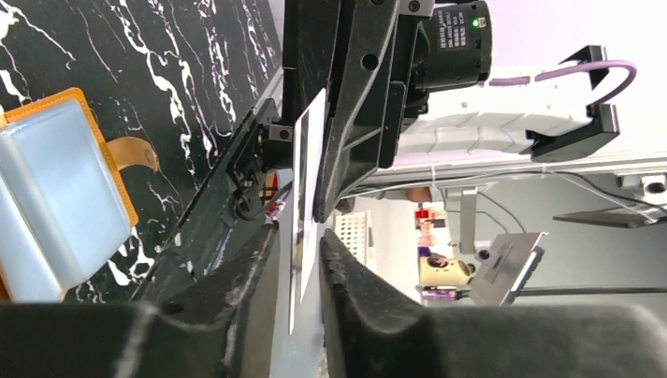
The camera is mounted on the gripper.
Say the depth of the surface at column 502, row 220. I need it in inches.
39.6 in
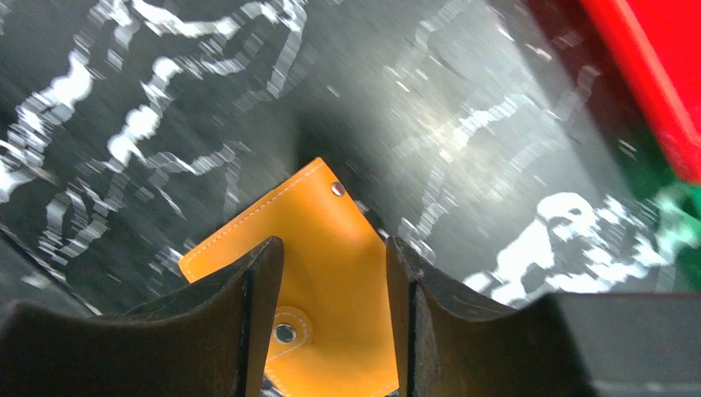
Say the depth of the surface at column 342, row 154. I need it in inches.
6.3 in
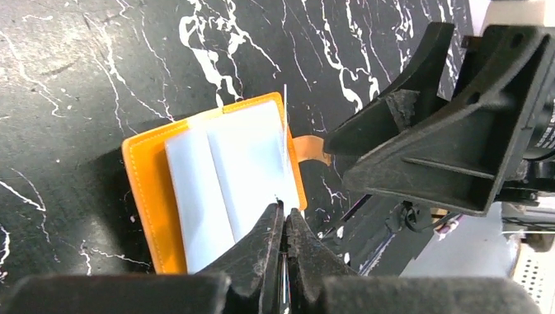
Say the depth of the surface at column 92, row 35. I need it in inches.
8.1 in
